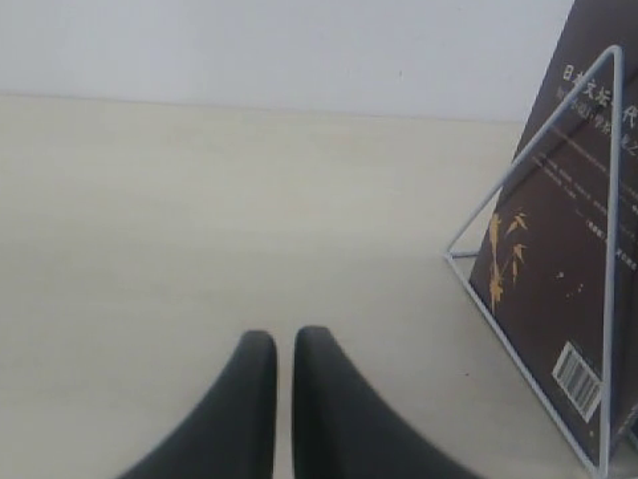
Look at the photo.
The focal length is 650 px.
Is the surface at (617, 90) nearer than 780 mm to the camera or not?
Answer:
yes
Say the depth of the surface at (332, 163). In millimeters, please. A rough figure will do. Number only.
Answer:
599
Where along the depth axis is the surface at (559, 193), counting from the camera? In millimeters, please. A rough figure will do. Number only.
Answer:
375
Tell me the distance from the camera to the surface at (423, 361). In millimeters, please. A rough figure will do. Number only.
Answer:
397
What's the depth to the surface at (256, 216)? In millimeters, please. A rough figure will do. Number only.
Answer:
512
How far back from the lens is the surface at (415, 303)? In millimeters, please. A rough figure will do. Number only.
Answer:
441
